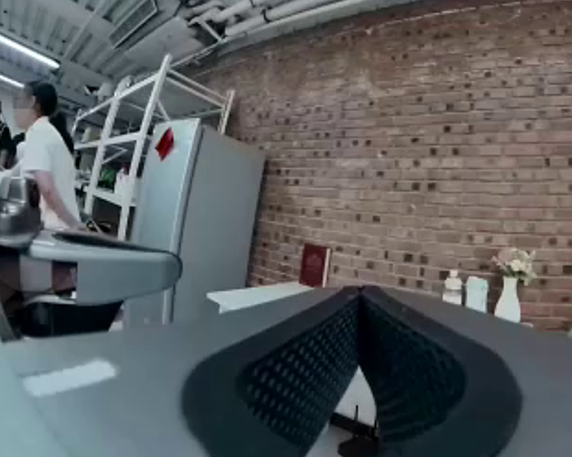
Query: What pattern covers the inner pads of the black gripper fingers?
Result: A mesh of small holes
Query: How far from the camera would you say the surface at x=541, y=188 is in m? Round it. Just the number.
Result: 0.9
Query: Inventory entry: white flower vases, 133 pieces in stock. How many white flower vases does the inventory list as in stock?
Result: 133 pieces
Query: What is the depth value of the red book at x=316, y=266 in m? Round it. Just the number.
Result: 1.5
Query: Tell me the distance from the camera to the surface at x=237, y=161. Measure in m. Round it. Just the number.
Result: 1.6
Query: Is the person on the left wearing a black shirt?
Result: No, the person's shirt is white.
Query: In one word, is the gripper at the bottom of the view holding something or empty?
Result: Empty
